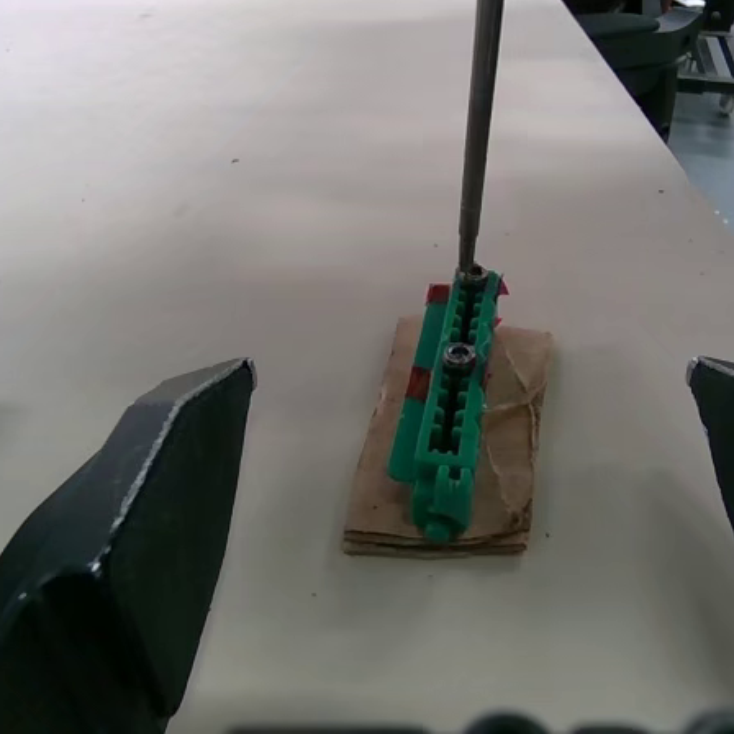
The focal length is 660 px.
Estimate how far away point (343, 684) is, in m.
0.08
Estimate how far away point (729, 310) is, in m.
0.14
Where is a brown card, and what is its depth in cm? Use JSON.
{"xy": [377, 528], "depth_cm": 9.5}
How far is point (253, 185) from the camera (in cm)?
17.5
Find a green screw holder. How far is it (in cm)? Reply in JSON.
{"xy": [434, 448], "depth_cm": 9.4}
